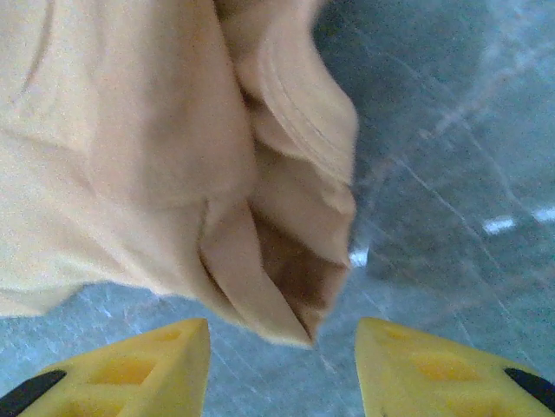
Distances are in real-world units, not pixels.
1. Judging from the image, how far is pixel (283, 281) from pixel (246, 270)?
2.7 centimetres
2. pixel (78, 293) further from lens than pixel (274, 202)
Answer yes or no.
Yes
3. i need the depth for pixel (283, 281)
10.1 centimetres
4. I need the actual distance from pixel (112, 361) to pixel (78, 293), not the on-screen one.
10.6 centimetres
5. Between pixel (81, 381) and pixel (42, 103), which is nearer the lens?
Pixel (81, 381)
